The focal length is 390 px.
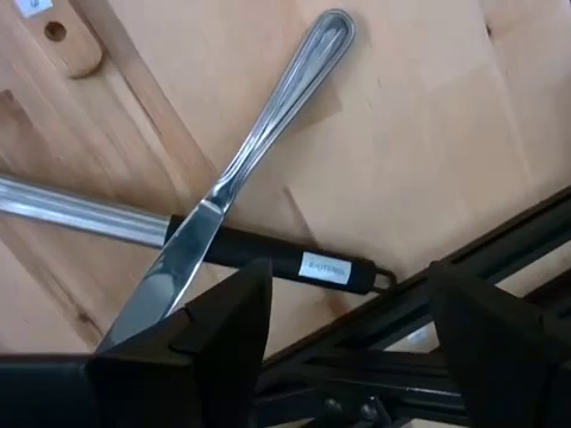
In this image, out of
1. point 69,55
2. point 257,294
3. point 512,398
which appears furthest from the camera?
point 69,55

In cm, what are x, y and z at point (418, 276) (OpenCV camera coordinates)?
(7.7, 3.6, 21.8)

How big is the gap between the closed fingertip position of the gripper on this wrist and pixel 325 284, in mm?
93

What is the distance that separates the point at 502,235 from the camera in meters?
0.21

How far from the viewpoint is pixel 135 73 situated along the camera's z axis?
182mm

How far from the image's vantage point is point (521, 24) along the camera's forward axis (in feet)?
0.66

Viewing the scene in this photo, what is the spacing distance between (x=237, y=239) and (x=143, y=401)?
0.14 m

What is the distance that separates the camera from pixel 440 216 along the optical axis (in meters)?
0.22

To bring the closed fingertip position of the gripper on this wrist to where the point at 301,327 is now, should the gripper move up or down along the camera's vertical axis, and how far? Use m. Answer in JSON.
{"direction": "down", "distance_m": 0.044}

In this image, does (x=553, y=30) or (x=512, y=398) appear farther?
(x=553, y=30)

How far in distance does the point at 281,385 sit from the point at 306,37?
0.18 meters

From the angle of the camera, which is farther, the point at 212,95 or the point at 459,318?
the point at 212,95

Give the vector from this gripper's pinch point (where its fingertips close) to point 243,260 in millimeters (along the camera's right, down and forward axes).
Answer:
(-40, 3, 82)

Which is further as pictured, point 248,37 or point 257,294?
point 248,37

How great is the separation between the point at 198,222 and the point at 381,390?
0.362 feet

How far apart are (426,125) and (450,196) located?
0.143 feet

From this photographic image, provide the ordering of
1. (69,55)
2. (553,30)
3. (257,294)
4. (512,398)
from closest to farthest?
(512,398) < (257,294) < (69,55) < (553,30)

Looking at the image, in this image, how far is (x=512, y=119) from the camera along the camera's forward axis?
8.27 inches

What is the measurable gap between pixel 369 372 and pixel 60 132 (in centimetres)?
18.0

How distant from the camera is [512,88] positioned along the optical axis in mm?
207

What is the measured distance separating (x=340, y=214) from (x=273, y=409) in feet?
0.35

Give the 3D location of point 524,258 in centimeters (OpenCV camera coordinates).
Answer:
(13.3, 2.5, 20.3)

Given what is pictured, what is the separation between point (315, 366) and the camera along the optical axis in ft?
0.65

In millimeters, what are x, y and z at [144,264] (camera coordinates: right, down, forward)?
(-70, 26, 200)

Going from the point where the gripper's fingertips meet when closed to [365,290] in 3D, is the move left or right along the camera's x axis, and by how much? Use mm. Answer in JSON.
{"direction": "right", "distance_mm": 24}

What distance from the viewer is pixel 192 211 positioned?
0.20 m

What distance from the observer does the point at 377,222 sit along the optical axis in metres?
0.21
